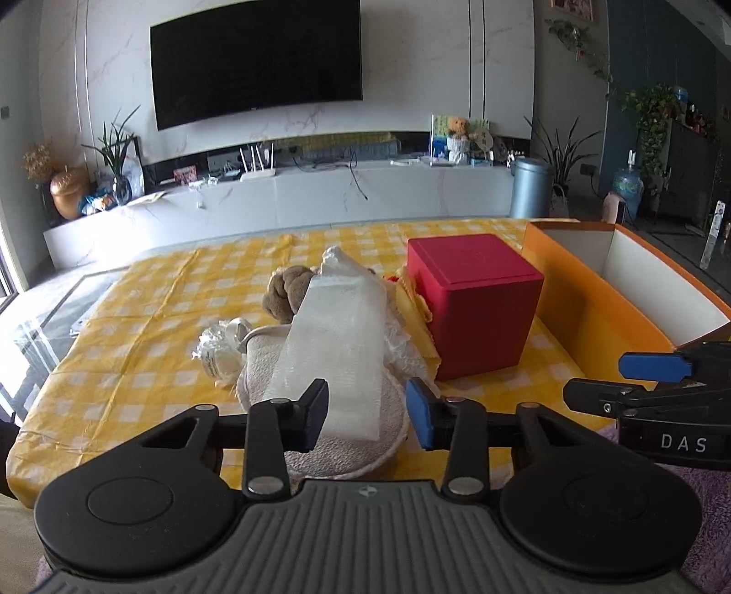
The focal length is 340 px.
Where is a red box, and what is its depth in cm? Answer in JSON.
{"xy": [480, 291], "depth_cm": 30.3}
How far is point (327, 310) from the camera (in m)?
0.286
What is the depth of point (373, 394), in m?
0.242
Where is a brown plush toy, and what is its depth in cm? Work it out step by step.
Position in the image: (288, 287)
Opposite edges: (274, 317), (298, 266)
Size in the image = √((298 − 274)² + (317 − 266)²) = 56 px
Physical size ≈ 6.0 cm
Depth = focal length × physical size ÷ size in the image = 340 × 6.0 ÷ 56 = 36.4 cm
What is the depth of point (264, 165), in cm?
181.3
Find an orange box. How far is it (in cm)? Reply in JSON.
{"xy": [612, 295], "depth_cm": 29.1}
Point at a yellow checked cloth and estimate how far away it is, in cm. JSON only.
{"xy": [128, 374], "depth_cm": 36.5}
